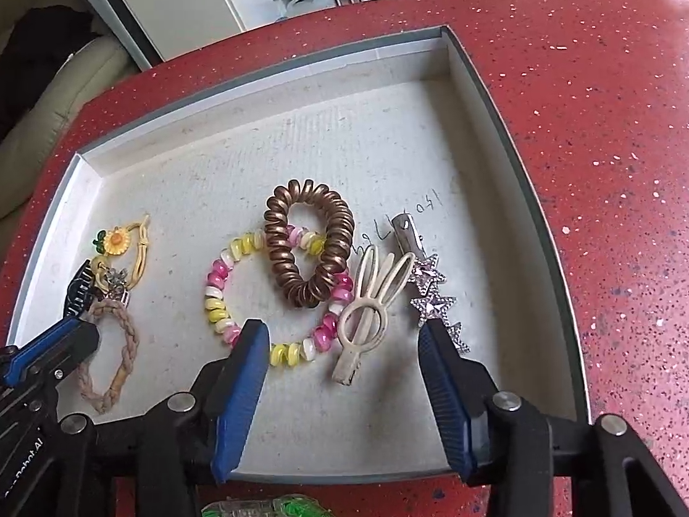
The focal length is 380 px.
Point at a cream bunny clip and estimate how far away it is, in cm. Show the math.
Pixel: (368, 313)
Opposite edges: (340, 383), (390, 253)
Size in pixels = sqrt((390 - 340)^2 + (383 - 253)^2) = 139 px
Physical size ≈ 5.4 cm
Distance from the camera = focal length * physical size / size in pixels = 380 * 5.4 / 139 = 14.8 cm
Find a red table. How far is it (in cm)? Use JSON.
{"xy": [661, 183], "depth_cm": 13.9}
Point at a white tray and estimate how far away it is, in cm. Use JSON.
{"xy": [513, 183], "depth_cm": 13.6}
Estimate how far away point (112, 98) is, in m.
0.375
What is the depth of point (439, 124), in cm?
19.3
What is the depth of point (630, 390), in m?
0.104
